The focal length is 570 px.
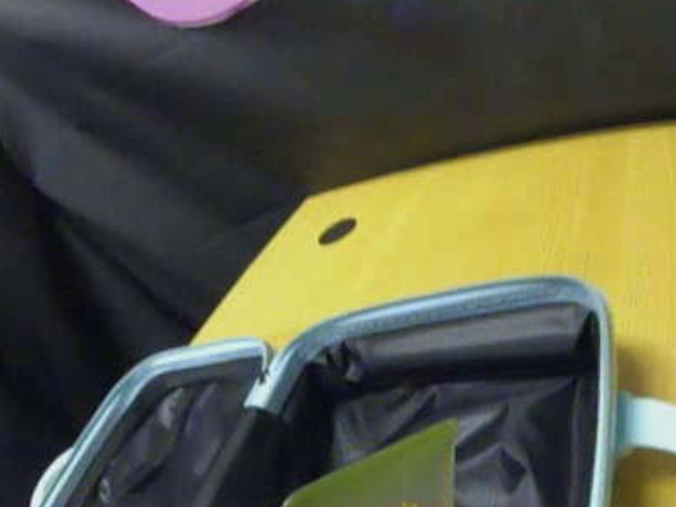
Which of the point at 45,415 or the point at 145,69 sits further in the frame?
the point at 45,415

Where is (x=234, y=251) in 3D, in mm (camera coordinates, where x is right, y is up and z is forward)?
(-174, 8, 932)

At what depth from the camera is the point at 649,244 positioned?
41.1 centimetres

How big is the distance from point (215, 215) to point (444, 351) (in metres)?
0.623

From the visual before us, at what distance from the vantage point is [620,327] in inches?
13.93

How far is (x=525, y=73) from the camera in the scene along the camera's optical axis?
58.1 centimetres

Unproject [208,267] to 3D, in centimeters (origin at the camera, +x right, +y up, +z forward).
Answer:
(-22.8, -2.1, 96.7)

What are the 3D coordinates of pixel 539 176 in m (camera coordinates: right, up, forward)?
(0.219, 0.107, 0.587)

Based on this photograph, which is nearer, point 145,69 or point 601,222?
point 601,222

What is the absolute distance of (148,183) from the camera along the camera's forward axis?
874mm

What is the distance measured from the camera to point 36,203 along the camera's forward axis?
35.89 inches

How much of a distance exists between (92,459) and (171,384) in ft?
0.389

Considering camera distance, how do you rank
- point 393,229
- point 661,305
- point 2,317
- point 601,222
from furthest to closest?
1. point 2,317
2. point 393,229
3. point 601,222
4. point 661,305

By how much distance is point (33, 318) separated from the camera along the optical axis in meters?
0.860

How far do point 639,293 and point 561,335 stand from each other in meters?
0.117

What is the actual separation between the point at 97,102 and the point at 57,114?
9.3 cm

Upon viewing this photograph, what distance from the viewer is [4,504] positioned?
2.854 ft

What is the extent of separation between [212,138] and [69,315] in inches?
17.14

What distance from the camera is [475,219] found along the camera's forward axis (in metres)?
0.571

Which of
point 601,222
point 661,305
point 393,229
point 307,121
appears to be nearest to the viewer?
point 661,305

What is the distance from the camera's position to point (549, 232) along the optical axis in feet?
1.615

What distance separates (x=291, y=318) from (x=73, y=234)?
572 millimetres

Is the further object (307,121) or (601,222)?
(307,121)
